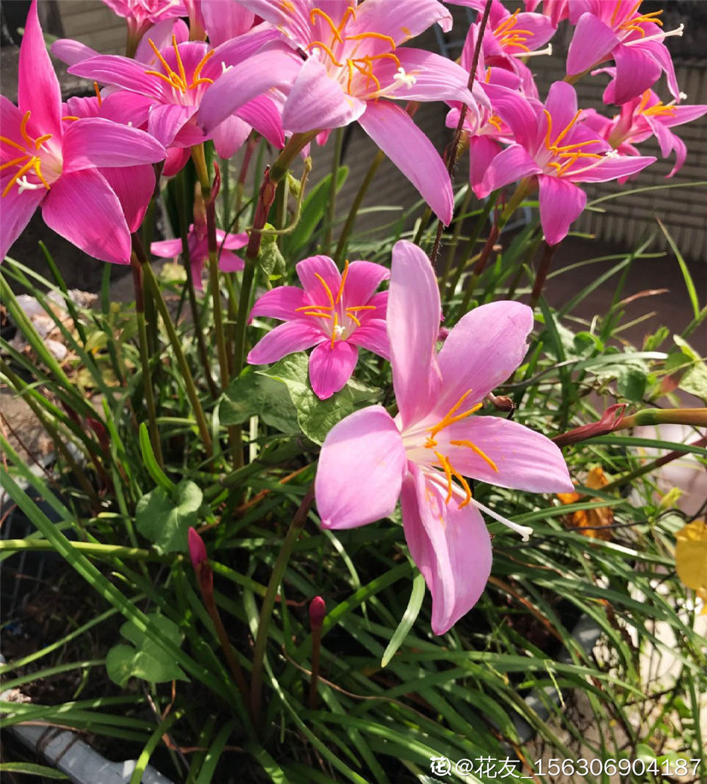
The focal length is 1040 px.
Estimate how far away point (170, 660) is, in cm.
27.1
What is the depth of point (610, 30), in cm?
27.2
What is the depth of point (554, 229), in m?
0.264
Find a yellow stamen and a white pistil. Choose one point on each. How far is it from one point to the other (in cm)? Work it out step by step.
Yellow stamen: pixel (476, 453), depth ≈ 21.6 cm
White pistil: pixel (505, 521), depth ≈ 21.7 cm
Gap in the image plane ≈ 1.6 cm
Depth gap = 21.7 − 21.6 = 0.1 cm
Straight-line distance = √(gap in the image plane² + depth gap²) = √(1.6² + 0.1²) = 1.6 cm
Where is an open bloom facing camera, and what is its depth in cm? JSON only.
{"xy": [437, 438], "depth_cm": 22.1}
